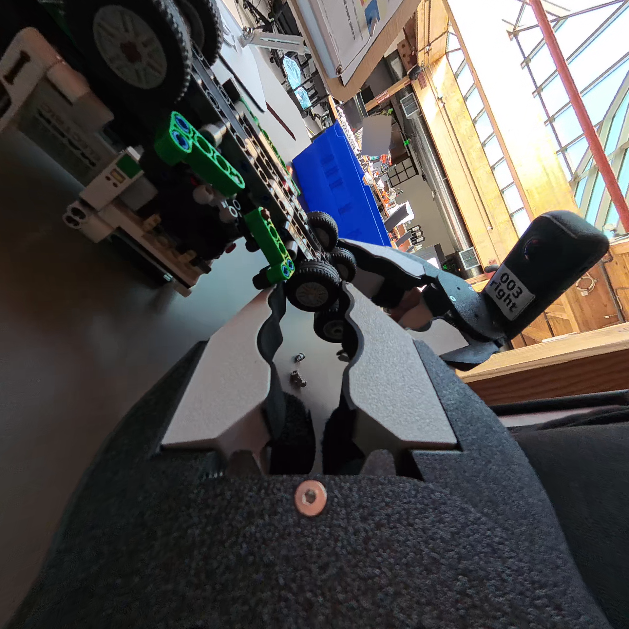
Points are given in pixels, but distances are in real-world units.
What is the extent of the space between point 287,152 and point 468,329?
17.80 inches

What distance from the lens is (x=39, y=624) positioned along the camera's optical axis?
3.9cm

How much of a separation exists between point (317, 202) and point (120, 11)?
1.387 feet

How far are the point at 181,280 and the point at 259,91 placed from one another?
0.475 m

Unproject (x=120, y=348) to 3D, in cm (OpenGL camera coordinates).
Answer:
(-9.3, -1.6, -12.7)

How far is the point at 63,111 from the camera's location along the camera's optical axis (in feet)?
0.284

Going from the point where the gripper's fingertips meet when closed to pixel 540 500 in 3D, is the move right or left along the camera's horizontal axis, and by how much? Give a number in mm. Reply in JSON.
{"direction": "right", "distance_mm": 45}

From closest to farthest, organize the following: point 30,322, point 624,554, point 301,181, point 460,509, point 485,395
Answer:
point 460,509 → point 30,322 → point 624,554 → point 301,181 → point 485,395

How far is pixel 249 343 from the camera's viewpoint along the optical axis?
0.093m

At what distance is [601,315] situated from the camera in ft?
13.521

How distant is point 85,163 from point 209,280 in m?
0.102

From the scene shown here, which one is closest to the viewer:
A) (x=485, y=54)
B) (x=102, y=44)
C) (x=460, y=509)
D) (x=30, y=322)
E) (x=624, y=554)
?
(x=460, y=509)

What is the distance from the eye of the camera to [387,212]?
4.583 meters

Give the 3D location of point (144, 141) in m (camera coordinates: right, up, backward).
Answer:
(-0.062, 0.063, -0.097)

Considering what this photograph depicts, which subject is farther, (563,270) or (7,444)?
(563,270)

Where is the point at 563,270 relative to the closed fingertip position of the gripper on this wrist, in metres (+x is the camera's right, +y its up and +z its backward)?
(0.162, 0.014, -0.019)

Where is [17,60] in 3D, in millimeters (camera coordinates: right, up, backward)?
(-86, 74, -76)

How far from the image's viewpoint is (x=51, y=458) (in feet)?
0.311

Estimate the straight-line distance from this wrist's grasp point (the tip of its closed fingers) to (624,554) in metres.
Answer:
0.247

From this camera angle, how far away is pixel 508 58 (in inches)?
171.20

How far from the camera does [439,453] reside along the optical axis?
6.2cm

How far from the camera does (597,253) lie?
0.160m

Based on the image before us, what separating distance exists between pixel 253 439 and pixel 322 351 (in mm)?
267

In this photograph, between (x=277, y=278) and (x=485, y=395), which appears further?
(x=485, y=395)

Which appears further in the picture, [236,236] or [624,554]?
[624,554]

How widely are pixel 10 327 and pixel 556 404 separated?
31.55 inches

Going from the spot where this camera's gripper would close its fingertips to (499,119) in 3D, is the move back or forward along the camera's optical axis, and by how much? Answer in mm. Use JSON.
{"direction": "forward", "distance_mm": 4334}
